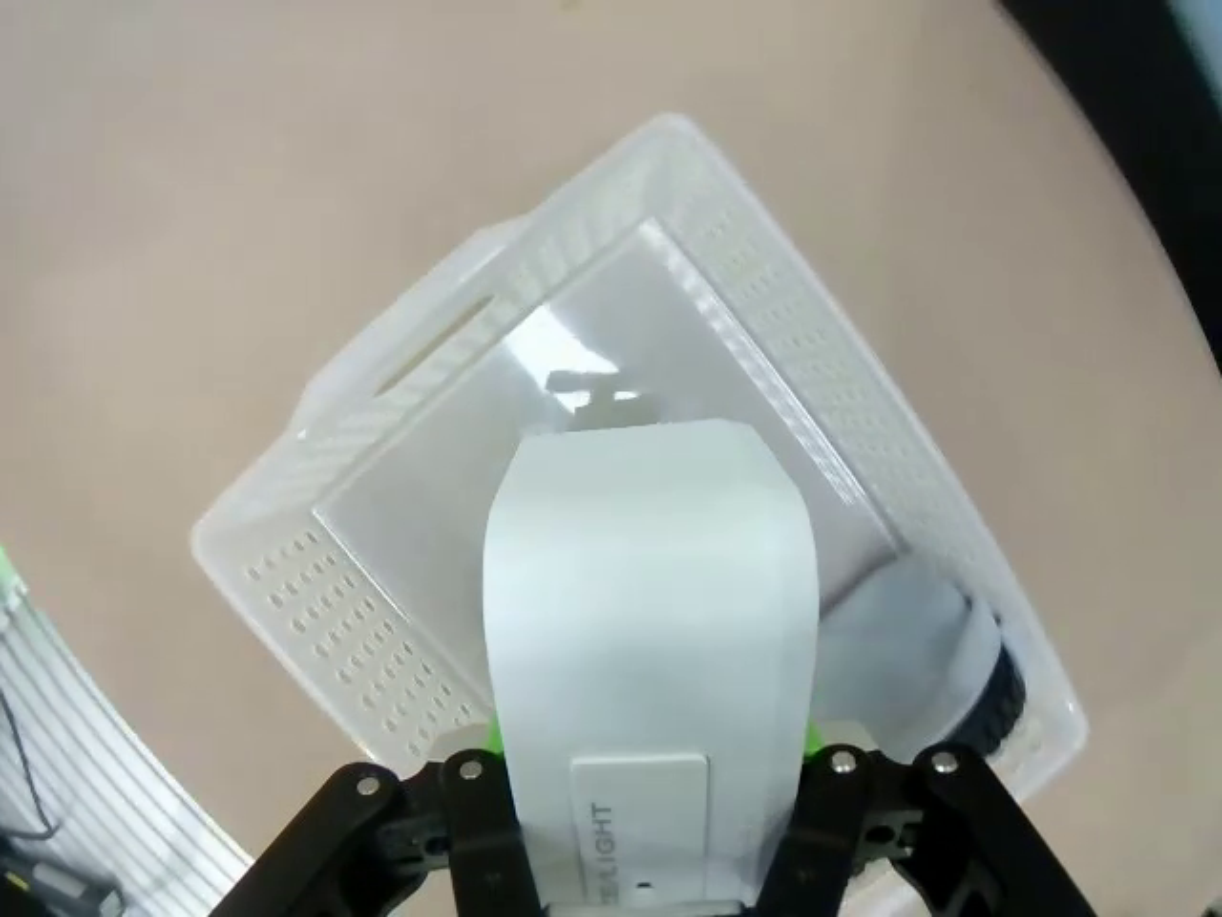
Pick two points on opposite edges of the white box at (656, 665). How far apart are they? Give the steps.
Physical span ≈ 4.5 cm
Edge pixels: (489, 665), (814, 665)
Apparent span = 814 − 489 = 325 px
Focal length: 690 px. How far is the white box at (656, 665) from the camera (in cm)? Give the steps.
Depth = focal length × physical span / apparent span = 690 × 4.5 / 325 = 9.6 cm
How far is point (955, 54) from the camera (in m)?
0.26
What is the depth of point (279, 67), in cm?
25.4
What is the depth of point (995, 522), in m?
0.29
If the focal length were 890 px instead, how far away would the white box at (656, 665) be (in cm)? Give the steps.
Depth = focal length × physical span / apparent span = 890 × 4.5 / 325 = 12.3 cm
